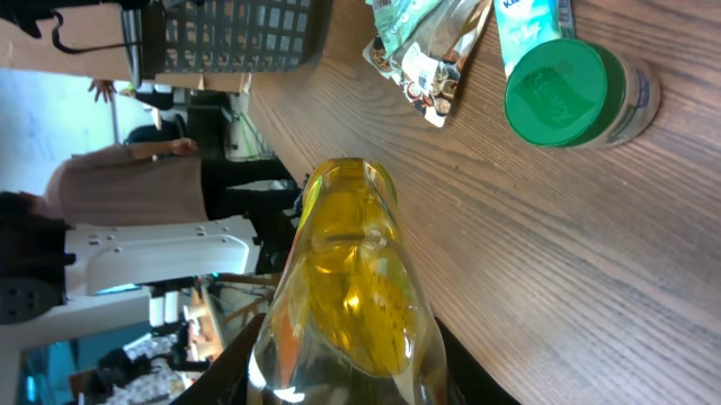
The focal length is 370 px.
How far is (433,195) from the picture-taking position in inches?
17.04

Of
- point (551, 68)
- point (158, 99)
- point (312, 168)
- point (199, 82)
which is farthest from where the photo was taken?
point (158, 99)

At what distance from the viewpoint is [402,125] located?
0.468 meters

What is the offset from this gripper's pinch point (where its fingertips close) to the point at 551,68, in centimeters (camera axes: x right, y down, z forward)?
(12.0, -11.7, 12.9)

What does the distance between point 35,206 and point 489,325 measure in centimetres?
48.6

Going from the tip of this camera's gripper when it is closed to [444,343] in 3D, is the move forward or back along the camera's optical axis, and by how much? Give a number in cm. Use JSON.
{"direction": "back", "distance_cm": 1.8}

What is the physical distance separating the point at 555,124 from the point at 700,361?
185mm

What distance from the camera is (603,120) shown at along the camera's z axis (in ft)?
0.685

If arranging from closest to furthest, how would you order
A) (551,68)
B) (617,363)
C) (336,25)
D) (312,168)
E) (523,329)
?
(551,68) → (617,363) → (523,329) → (336,25) → (312,168)

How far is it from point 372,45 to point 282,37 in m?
0.184

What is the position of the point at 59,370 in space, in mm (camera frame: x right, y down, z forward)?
(-2961, 1691, 3593)

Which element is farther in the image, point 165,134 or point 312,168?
point 165,134

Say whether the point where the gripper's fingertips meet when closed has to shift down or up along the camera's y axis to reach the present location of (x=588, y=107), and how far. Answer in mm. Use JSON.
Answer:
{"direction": "up", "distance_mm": 88}

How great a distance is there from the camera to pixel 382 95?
0.497 metres

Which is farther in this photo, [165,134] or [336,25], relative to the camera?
[165,134]

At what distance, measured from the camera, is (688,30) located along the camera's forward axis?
0.232 metres

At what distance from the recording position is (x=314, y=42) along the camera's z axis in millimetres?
600

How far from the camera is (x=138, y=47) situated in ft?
1.431

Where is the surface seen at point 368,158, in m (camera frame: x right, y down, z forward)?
(0.017, -0.063, 0.536)

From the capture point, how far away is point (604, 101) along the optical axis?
20.1 cm

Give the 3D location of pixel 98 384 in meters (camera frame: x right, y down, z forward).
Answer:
(-0.702, 0.499, 0.981)

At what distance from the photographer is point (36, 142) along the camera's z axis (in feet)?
11.302

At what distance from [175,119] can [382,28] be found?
12.379ft

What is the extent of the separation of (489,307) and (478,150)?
0.535 ft

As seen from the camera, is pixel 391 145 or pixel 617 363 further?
pixel 391 145

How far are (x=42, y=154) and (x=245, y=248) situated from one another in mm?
4224

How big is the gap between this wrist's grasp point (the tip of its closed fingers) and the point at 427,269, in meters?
0.369
